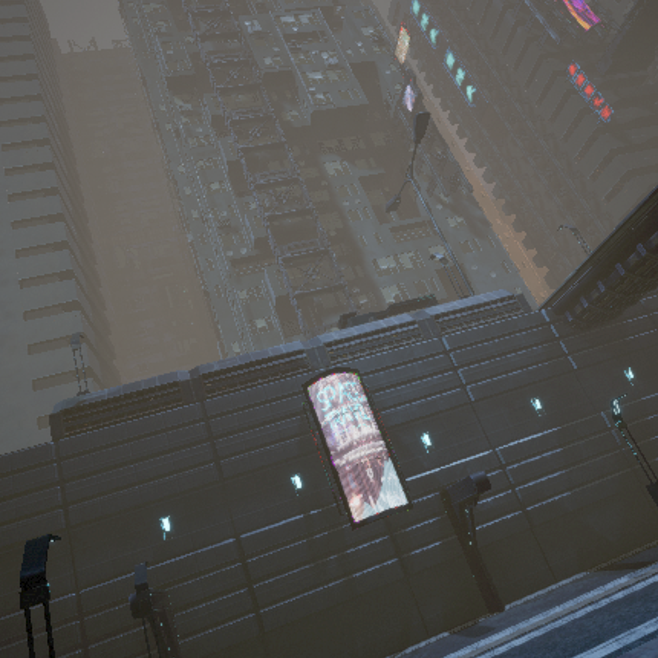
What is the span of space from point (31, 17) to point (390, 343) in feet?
197

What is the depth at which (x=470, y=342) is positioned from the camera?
2461 cm

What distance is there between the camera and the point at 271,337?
39.4m

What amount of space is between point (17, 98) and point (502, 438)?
5332cm

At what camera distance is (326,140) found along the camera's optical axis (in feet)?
168

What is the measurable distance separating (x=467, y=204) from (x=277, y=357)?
109 feet

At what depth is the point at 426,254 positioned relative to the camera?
45561mm

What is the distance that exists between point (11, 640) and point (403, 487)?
1539 cm

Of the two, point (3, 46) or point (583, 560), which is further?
point (3, 46)

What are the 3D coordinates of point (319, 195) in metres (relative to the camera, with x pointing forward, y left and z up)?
(47.49, 0.95, 12.41)

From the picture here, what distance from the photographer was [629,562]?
18.4 m

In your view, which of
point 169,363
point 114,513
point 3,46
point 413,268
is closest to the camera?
point 114,513

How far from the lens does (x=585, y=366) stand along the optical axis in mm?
24800

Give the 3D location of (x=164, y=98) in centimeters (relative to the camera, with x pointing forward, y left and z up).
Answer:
(5540, 1786, 2469)

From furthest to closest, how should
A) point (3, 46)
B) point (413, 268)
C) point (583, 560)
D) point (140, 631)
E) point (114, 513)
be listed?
1. point (3, 46)
2. point (413, 268)
3. point (583, 560)
4. point (114, 513)
5. point (140, 631)

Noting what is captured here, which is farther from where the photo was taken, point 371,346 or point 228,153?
point 228,153

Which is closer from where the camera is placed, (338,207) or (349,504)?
(349,504)

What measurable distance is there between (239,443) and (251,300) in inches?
856

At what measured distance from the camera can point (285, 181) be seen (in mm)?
44301

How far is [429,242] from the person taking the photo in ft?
152

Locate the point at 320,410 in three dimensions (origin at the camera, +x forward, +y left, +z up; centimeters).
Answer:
(2181, 38, -376)

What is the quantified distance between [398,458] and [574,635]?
1006cm

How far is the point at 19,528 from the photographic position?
17.9m
